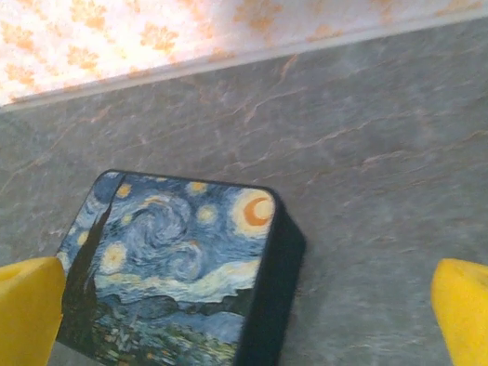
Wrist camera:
### How far into the scene is the box at column 179, row 282, counting from the camera in inches? A rough figure will do.
Roughly 9 inches.

### how far should the hand go to the side and up or down to be in front of the box at column 179, row 282
I need it in inches. A rough figure will do.
Left by 2 inches and down by 4 inches.

